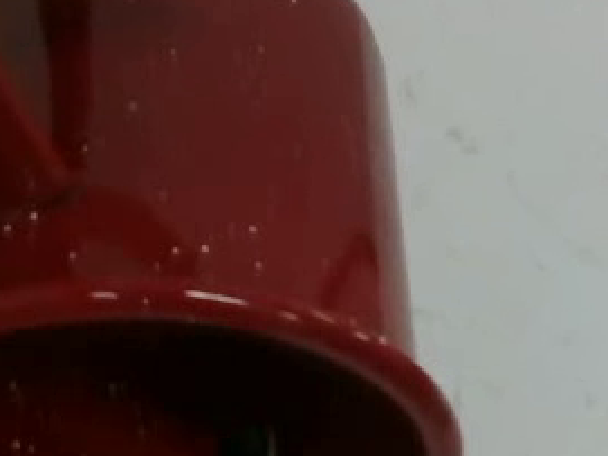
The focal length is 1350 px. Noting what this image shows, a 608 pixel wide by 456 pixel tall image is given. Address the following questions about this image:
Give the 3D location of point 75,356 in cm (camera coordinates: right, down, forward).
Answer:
(-4.4, 2.5, 26.2)

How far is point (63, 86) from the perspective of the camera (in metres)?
0.196

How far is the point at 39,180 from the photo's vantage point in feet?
0.608

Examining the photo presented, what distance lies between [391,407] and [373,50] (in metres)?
0.069

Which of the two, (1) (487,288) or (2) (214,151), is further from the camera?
(1) (487,288)

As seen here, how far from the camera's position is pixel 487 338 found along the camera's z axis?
0.338 metres

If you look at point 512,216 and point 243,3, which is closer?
point 243,3

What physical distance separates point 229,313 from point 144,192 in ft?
0.074

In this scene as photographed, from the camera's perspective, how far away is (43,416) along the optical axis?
0.254 m

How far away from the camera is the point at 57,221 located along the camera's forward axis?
7.23 inches

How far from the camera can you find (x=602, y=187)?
0.374 metres

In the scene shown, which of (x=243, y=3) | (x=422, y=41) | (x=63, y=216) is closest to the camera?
(x=63, y=216)

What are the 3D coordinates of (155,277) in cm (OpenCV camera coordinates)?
(-1.9, 0.6, 17.8)

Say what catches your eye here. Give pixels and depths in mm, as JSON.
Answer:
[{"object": "red speckled enamel mug", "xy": [180, 225], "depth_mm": 186}]

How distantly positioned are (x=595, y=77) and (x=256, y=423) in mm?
188

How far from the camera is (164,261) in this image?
0.593 feet

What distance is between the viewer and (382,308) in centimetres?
19.4

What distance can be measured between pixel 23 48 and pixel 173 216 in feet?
0.114
